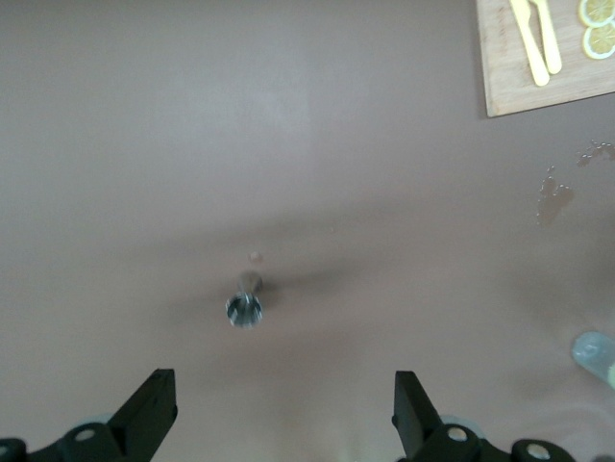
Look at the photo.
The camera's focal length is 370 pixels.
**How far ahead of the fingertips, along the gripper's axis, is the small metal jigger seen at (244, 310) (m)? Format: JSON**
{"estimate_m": 0.357}

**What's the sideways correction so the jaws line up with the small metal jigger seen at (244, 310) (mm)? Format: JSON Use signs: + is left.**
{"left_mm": 84}

